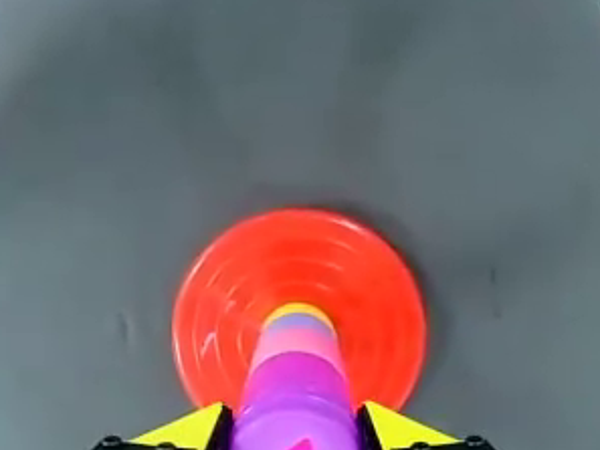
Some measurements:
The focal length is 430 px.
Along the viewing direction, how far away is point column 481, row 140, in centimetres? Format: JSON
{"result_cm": 29.4}
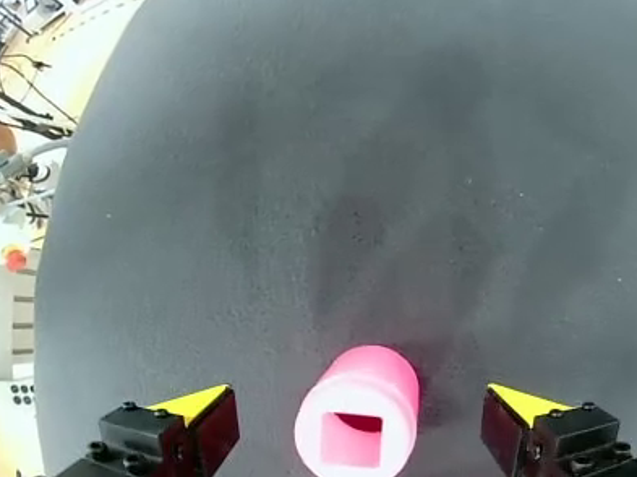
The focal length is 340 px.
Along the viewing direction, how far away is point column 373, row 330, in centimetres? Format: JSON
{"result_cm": 13.3}
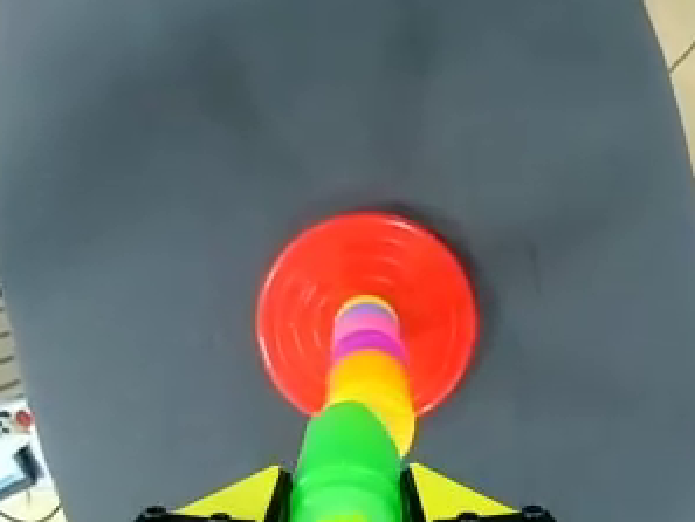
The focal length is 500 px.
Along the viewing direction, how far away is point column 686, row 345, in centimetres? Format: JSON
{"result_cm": 37.2}
